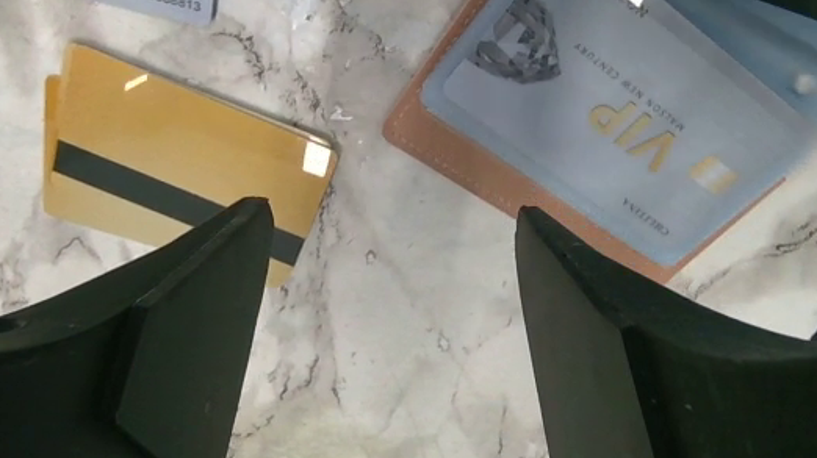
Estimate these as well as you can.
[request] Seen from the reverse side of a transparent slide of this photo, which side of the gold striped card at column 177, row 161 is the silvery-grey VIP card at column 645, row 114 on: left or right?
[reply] left
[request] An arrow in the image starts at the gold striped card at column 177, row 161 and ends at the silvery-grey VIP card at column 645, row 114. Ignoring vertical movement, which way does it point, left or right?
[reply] right
